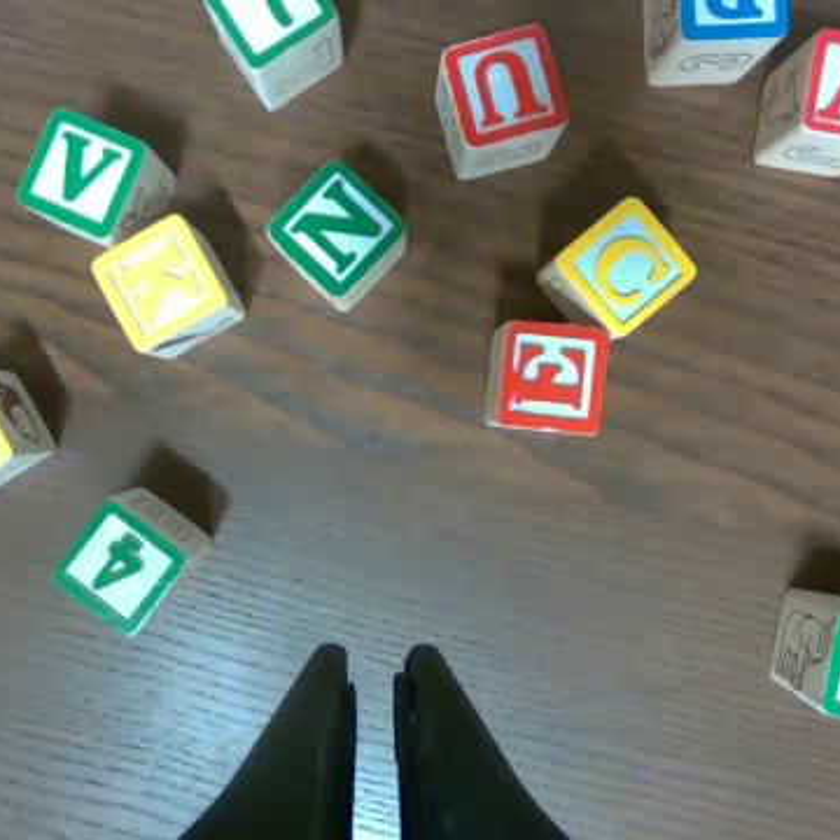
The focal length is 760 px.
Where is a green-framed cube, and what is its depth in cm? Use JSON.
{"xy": [334, 232], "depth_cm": 21.3}
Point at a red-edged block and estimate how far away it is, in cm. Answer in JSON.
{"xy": [547, 365], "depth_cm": 21.3}
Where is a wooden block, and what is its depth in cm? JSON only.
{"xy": [838, 92], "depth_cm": 21.0}
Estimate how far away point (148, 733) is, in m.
0.25
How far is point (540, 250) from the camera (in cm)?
24.2
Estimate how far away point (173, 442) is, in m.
0.25
